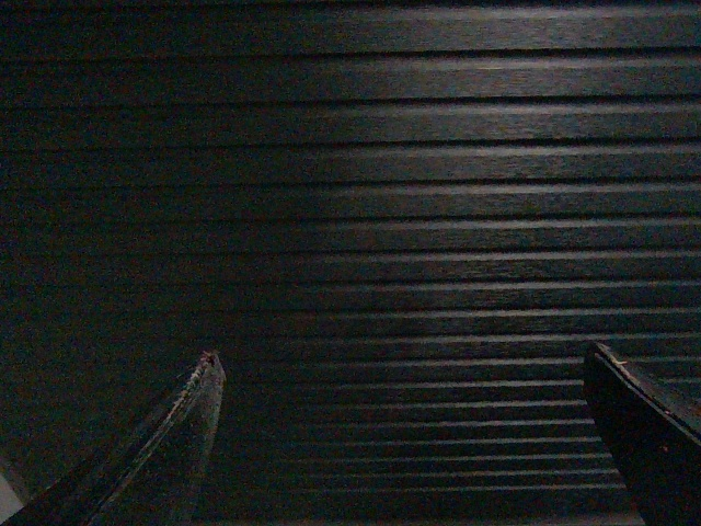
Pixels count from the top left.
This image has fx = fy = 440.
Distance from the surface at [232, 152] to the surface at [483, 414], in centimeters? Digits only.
27.5

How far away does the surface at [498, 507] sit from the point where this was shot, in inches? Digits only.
16.8

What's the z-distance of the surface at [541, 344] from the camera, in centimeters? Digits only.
32.9

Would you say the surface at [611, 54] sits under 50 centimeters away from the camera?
Yes.

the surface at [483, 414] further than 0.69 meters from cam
No.

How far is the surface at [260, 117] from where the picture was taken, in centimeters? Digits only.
23.8

